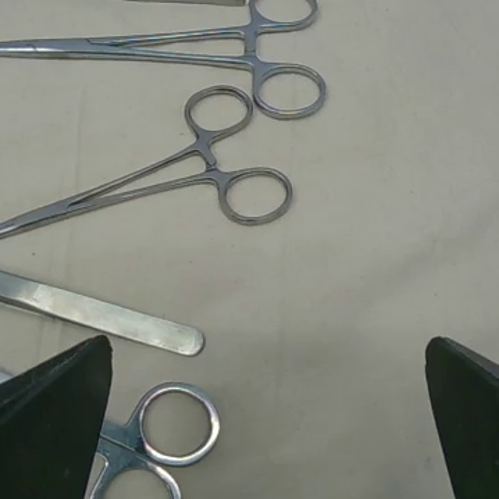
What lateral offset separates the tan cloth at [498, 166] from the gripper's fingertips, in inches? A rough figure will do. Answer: 4 right
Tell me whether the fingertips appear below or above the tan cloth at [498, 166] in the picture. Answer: below
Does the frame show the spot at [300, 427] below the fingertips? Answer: yes
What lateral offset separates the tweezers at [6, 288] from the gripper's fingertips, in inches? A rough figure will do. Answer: 4 left
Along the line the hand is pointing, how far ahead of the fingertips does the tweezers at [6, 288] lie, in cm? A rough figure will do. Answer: 4
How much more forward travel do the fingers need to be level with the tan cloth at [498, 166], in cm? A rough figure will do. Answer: 10
